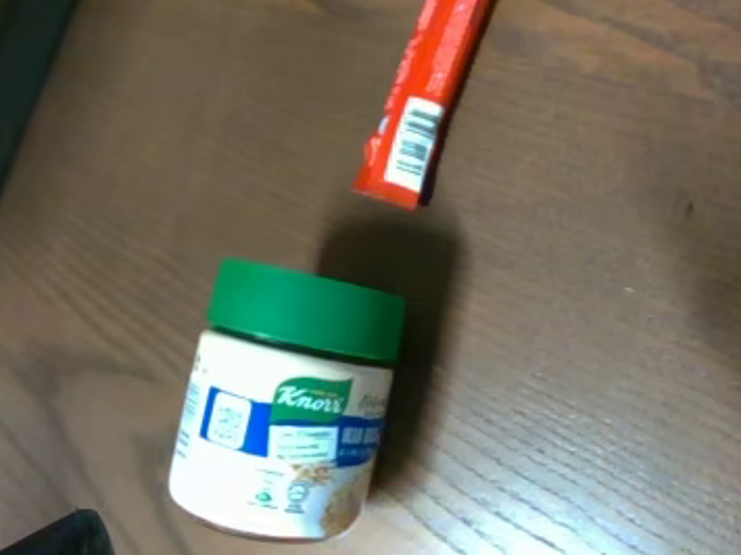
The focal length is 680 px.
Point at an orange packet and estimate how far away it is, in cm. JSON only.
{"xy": [401, 149], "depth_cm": 25.6}
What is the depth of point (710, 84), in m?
0.220
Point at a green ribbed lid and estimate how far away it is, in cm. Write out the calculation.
Location: (295, 309)
Edge pixels: (214, 291), (400, 332)
Size in pixels = √((400 − 214)² + (332 − 291)²) = 190 px
Physical size ≈ 6.1 cm
Distance = focal length × physical size / size in pixels = 680 × 6.1 / 190 = 21.8 cm
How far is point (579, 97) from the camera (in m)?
0.239
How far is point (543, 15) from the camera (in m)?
0.249
